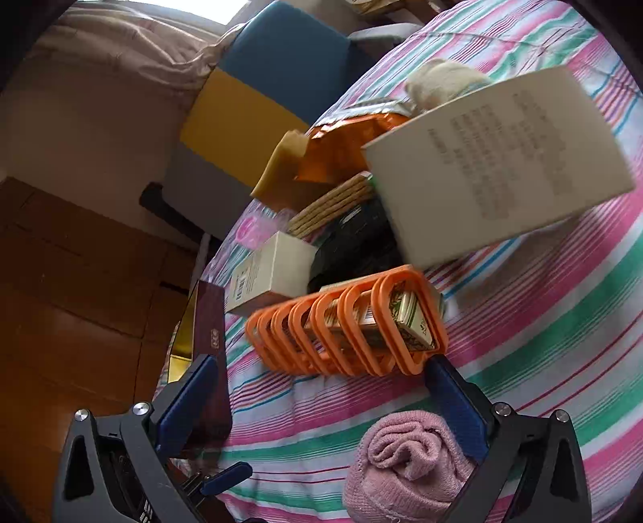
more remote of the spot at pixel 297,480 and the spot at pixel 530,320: the spot at pixel 297,480
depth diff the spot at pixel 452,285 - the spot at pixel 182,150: -0.741m
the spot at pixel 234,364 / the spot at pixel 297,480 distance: 0.188m
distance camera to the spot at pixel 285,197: 0.222m
